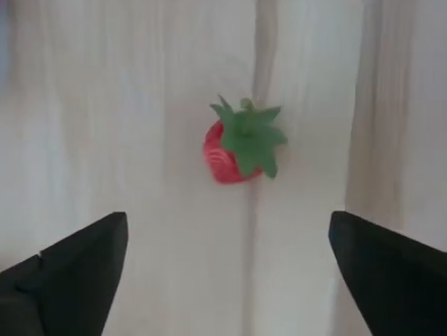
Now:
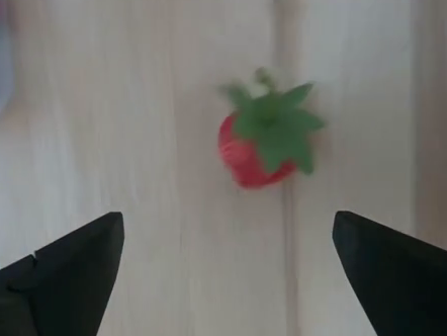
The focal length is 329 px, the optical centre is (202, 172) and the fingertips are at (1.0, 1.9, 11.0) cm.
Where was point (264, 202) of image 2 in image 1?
[233, 195]
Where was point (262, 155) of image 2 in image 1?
[239, 160]
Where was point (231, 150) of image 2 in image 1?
[216, 155]
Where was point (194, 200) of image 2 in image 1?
[175, 191]
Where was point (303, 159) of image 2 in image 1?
[270, 167]
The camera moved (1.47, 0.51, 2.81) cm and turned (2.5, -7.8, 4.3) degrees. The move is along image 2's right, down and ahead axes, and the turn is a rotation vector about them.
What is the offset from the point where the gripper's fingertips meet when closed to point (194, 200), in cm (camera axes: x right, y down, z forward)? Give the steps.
Match in image 1: (175, 191)
Lens distortion: small
With the camera's turn undone = (175, 191) rotated by (-2.5, 7.8, -4.3) degrees = (222, 206)
Shift in x = 222 - 194 = 28 px
Pixels from centre = 222 - 202 = 20 px
Depth = (focal length * move right - pixels from centre * move ahead) / shift = (329 * 1.47 - 20 * 2.81) / 28 = (483.63 - 56.2) / 28 = 427.43 / 28 = 15.3 cm
Right of the camera = (x - centre x) * depth / focal length = (194 - 202) * 15.3 / 329 = -0.4 cm
Down from the camera = (y - centre y) * depth / focal length = (200 - 172) * 15.3 / 329 = 1.3 cm
From the fingertips = (right, down, depth) - fingertips = (-0.4, 1.3, 15.3) - (1.0, 1.9, 11.0) = (-1.4, -0.6, 4.3) cm
Would the fingertips close on that exact spot? no
